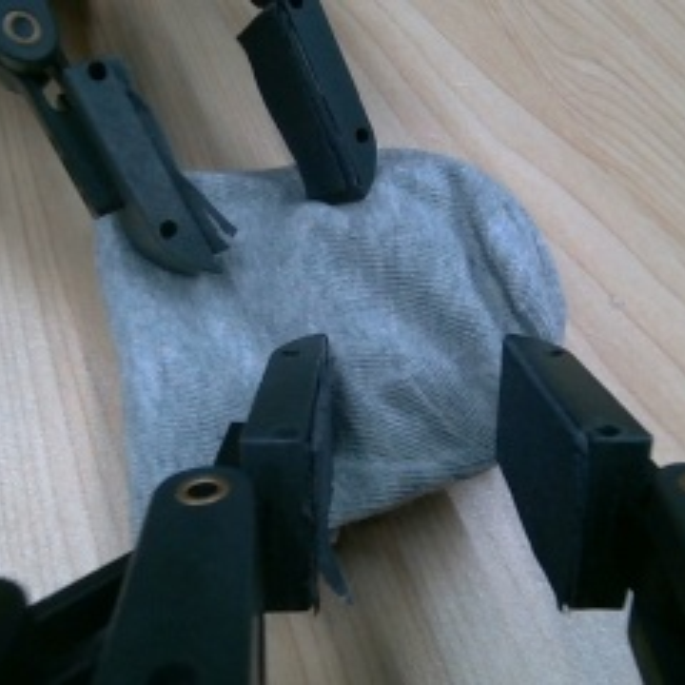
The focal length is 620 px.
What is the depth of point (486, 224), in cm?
11.8
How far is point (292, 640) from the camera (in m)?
0.105
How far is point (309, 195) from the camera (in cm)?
13.1
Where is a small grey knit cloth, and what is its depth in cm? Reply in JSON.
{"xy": [409, 272], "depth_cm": 11.5}
